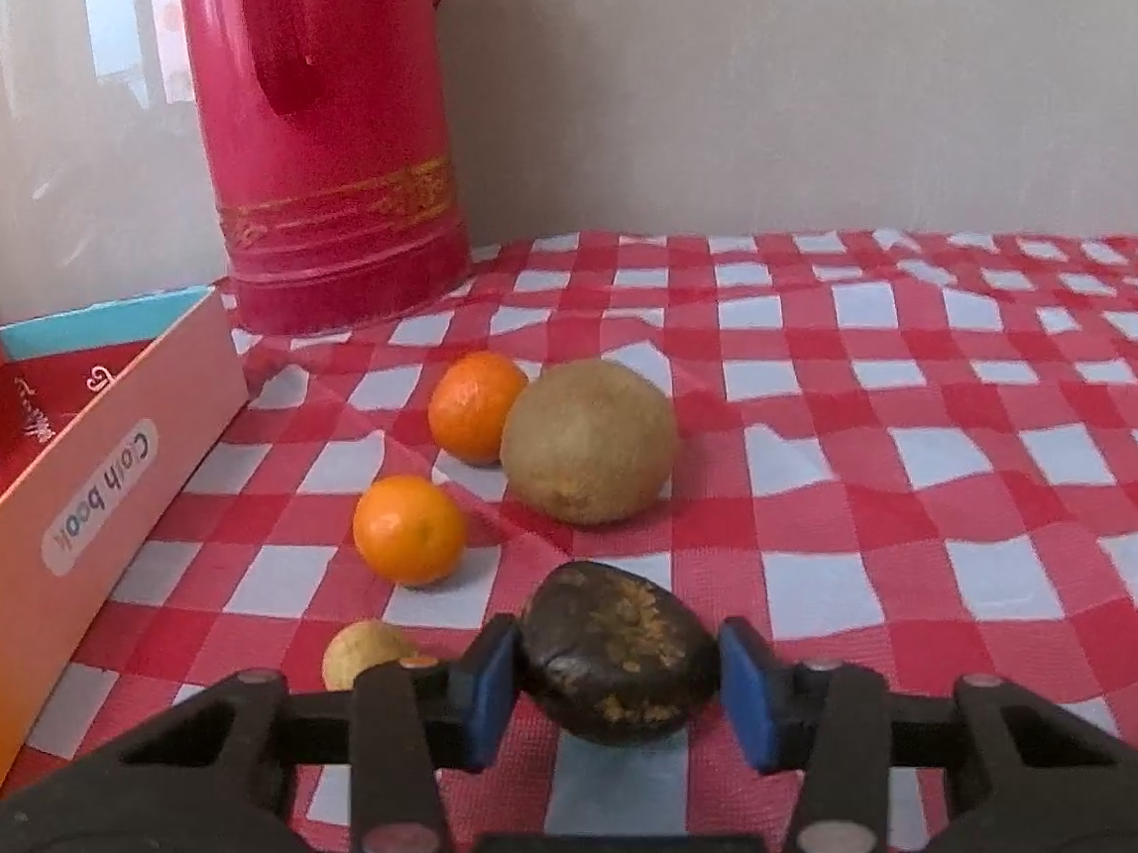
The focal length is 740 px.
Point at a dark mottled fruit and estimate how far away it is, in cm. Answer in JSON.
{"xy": [621, 663], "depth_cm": 12.2}
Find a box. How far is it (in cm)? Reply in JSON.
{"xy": [48, 458], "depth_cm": 17.4}
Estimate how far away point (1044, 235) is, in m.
0.449
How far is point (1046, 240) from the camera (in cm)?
43.8
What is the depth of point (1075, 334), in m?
0.313
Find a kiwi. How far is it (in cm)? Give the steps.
Location: (593, 435)
Opposite edges: (513, 404), (666, 481)
Size in pixels = √((666 - 513)² + (481 - 404)²) = 171 px
Real size ≈ 5.0 cm
Depth = focal length × real size / size in pixels = 740 × 5.0 / 171 = 21.6 cm
